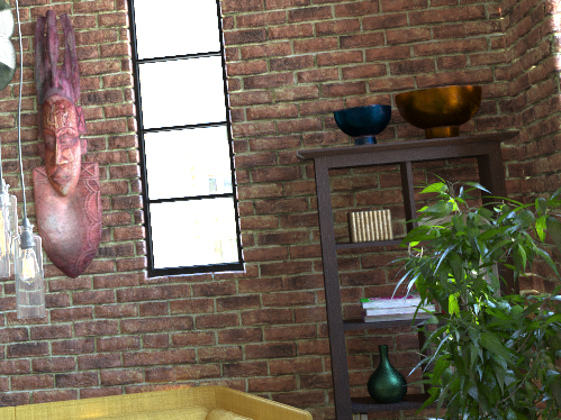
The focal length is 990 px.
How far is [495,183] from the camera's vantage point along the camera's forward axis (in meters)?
3.82

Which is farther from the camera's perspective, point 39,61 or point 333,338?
point 39,61

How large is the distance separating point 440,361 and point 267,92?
1.61m

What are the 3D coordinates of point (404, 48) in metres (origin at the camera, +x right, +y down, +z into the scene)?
(0.51, -0.67, 4.17)

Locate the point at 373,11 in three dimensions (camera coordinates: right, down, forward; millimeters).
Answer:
(389, -831, 4173)

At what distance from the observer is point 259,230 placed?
418 cm

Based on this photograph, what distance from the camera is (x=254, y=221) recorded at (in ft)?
13.7

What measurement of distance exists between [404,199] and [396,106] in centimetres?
41

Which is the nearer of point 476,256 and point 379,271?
point 476,256

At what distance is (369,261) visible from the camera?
4164 millimetres

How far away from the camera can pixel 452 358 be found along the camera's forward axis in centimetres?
293

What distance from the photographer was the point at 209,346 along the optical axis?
4.18 meters

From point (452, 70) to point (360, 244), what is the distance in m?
0.89

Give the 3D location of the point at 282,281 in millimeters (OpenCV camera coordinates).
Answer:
(6, 291, 4166)

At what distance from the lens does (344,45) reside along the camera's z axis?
4173mm

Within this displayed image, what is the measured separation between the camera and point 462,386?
283 centimetres

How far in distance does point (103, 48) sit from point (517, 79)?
1.70 m

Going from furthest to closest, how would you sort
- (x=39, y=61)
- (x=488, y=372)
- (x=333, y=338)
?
(x=39, y=61) > (x=333, y=338) > (x=488, y=372)

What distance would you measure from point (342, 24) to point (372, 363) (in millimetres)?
1398

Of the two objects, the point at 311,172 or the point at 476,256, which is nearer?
the point at 476,256

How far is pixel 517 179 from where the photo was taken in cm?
417

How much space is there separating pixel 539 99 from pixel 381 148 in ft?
1.92

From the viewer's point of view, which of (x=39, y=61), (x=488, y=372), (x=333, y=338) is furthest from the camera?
(x=39, y=61)
